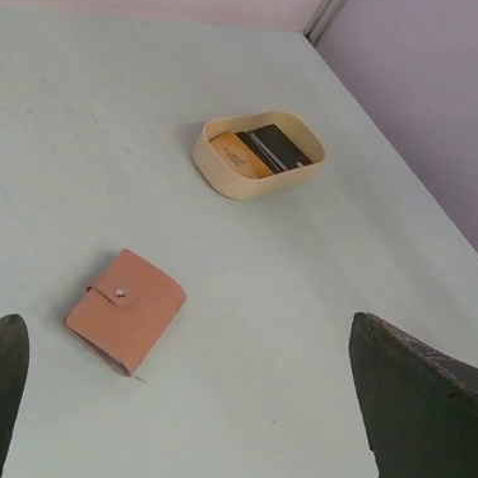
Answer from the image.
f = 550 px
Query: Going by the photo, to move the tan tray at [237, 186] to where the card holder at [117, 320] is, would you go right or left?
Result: Left.
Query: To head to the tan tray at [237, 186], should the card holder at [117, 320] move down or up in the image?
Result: Up.
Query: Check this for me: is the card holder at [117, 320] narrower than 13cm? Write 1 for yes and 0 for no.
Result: 1
